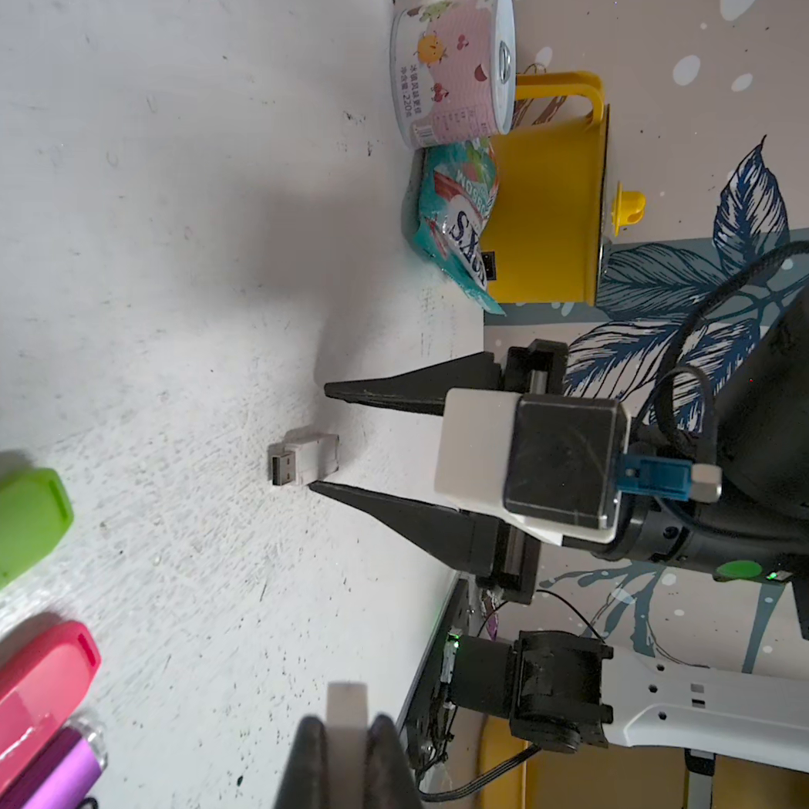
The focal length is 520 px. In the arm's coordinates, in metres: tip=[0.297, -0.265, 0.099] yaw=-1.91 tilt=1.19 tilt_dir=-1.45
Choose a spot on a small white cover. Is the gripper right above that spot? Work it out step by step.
Small white cover: pixel (344, 694)
Where the gripper would land: (60, 660)
Error right in the picture ~ 0.002 m
Error up in the picture ~ 0.006 m, ignoring height (the point only appears below the landing spot because of the viewpoint)
Picture right, in the arm's axes = (cos(yaw), sin(yaw)) = (cos(-1.91), sin(-1.91)) = (-0.333, -0.943)
Picture up, in the arm's axes = (-sin(yaw), cos(yaw)) = (0.943, -0.333)
Move = error right * picture right + error up * picture up = 0.002 * (-0.333, -0.943) + 0.006 * (0.943, -0.333) = (0.005, -0.004) m
Target = tip + move = (0.297, -0.265) + (0.005, -0.004) = (0.302, -0.269) m
Length of the move = sqrt(0.005**2 + (-0.004)**2) = 0.006 m
Lined up (within 0.02 m)? 0.006 < 0.02, so yes
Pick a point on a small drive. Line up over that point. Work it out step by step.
Small drive: pixel (304, 466)
Where the gripper would land: (60, 660)
Error right in the picture ~ 0.130 m
Error up in the picture ~ 0.033 m
Picture right, in the arm's axes = (cos(yaw), sin(yaw)) = (cos(-1.91), sin(-1.91)) = (-0.333, -0.943)
Picture up, in the arm's axes = (-sin(yaw), cos(yaw)) = (0.943, -0.333)
Move = error right * picture right + error up * picture up = 0.130 * (-0.333, -0.943) + 0.033 * (0.943, -0.333) = (-0.012, -0.134) m
Target = tip + move = (0.297, -0.265) + (-0.012, -0.134) = (0.285, -0.399) m
Length of the move = sqrt((-0.012)**2 + (-0.134)**2) = 0.135 m
Lined up to begin with (within 0.02 m)? 0.135 >= 0.02, so no
